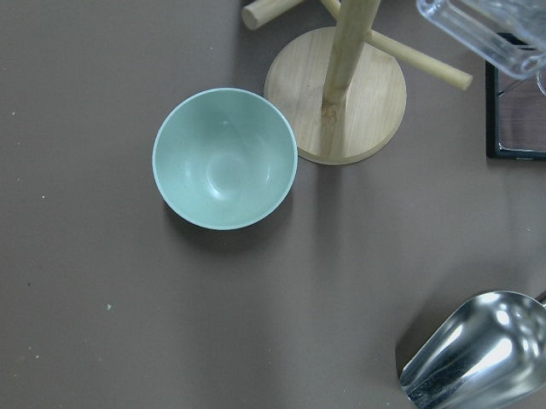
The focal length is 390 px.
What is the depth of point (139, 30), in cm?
44.5
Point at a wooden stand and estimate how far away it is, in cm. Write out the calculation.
Location: (342, 102)
Opposite edges: (293, 39), (398, 126)
Apparent size = √((398 - 293)² + (126 - 39)²) = 136 px
True size ≈ 14.7 cm
Depth = focal length × true size / apparent size = 390 × 14.7 / 136 = 42.2 cm
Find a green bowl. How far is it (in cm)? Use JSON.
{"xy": [224, 158], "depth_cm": 41.2}
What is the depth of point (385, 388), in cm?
38.7
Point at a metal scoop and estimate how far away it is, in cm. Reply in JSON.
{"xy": [479, 354], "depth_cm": 37.4}
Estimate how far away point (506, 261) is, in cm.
39.9
